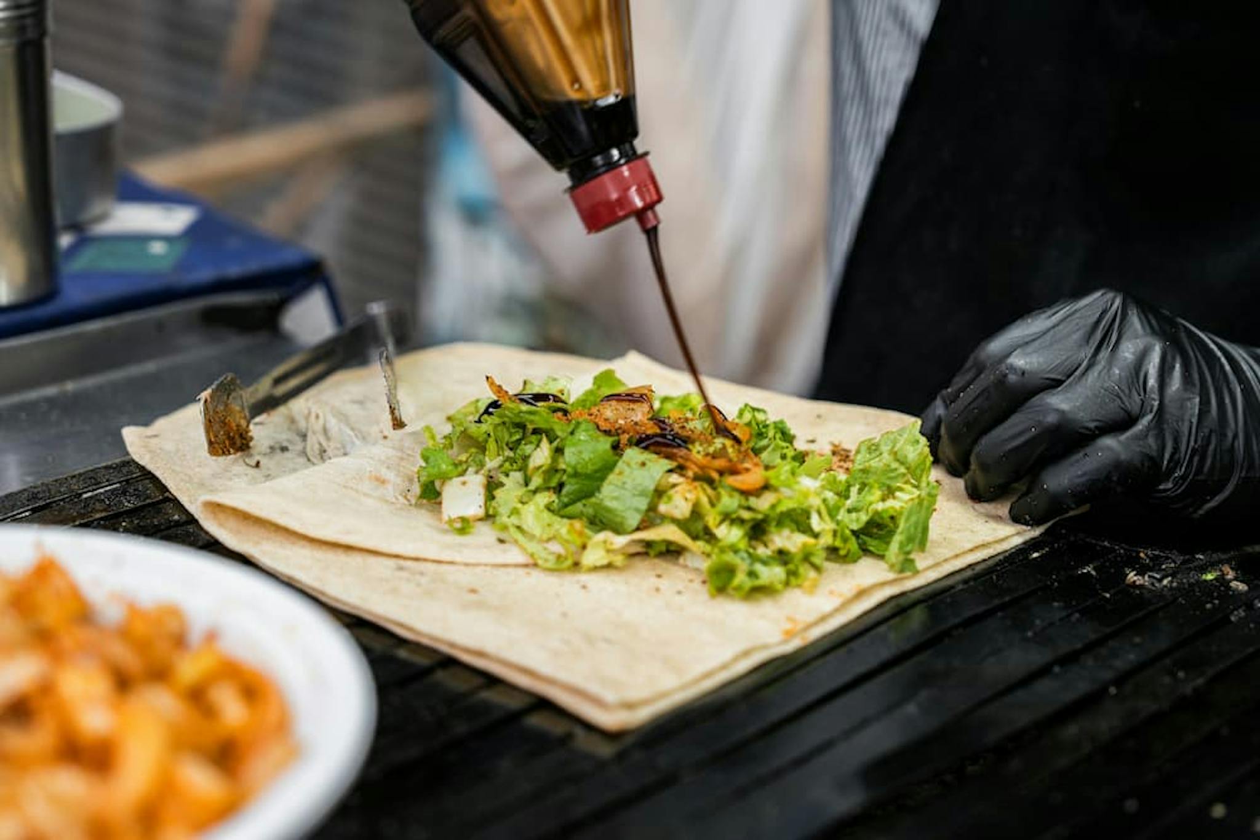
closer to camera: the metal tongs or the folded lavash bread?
the folded lavash bread
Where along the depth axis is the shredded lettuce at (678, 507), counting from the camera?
around 781 mm
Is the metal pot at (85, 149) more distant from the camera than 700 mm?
yes
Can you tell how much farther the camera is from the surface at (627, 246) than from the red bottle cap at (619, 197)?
around 532 mm
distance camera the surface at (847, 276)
around 1162 mm
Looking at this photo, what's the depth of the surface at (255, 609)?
around 637 mm
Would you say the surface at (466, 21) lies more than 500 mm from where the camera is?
yes
